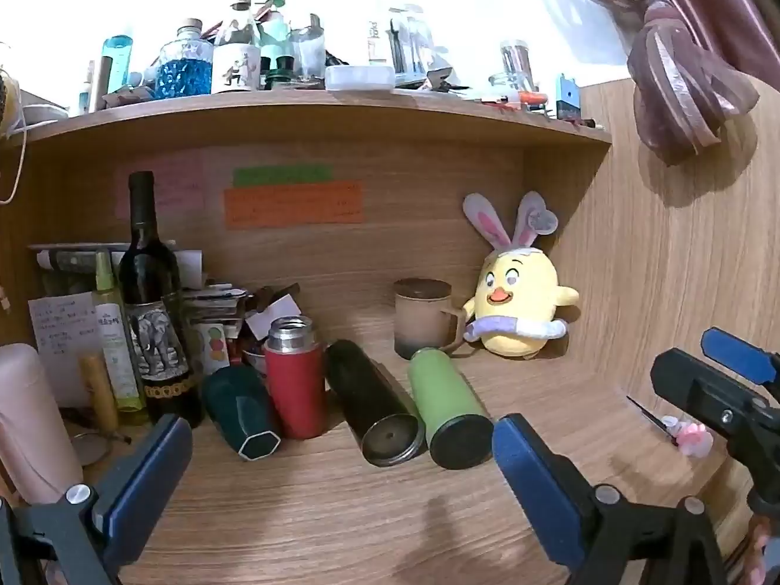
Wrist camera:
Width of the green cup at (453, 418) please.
About 0.063 metres across.
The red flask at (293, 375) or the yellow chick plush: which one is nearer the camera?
The red flask is in front.
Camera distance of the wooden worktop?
It's about 0.241 metres away.
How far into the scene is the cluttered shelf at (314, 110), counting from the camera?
I'd estimate 0.317 metres.
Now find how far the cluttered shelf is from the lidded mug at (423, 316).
About 0.332 metres.
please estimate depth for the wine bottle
That's 0.340 metres.
